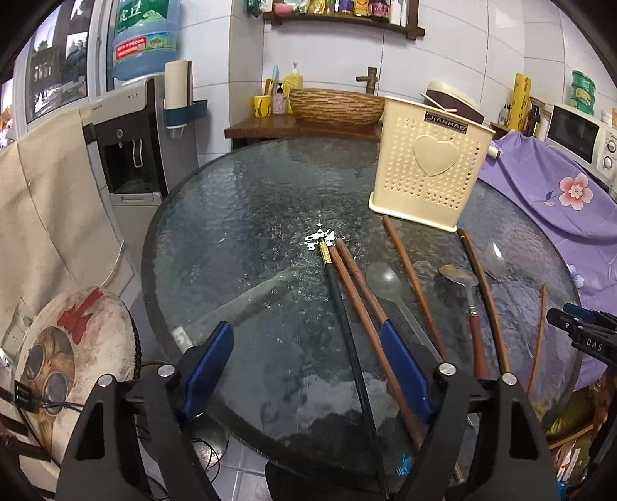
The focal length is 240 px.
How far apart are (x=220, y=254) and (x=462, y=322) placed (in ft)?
0.819

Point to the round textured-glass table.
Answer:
(239,215)

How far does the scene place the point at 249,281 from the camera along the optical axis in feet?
0.689

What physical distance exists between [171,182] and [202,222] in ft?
2.098

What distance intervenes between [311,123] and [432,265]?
77.7 cm

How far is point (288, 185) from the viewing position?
0.365 m

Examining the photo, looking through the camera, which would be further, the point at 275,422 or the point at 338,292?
the point at 338,292

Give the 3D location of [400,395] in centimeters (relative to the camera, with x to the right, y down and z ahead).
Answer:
(6.3, 9.3, 13.3)

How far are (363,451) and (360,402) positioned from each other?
0.035 meters

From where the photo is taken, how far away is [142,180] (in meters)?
0.681

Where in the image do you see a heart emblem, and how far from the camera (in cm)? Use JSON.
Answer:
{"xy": [428, 162], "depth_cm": 24.3}

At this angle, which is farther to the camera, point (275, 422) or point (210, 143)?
point (210, 143)

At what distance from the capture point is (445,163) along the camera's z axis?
236mm

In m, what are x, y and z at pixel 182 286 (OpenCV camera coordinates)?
(-0.118, 0.026, 0.199)

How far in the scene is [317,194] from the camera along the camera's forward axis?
345 millimetres

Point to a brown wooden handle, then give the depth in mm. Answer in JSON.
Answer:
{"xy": [477, 340], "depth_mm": 150}

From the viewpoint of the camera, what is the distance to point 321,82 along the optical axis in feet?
3.108

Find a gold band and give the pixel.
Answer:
(325,253)

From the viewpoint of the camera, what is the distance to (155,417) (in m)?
0.046

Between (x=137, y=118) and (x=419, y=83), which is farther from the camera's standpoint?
(x=419, y=83)

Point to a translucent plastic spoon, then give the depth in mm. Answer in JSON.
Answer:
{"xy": [383, 279], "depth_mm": 203}

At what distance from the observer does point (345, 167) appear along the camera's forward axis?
44.2 cm
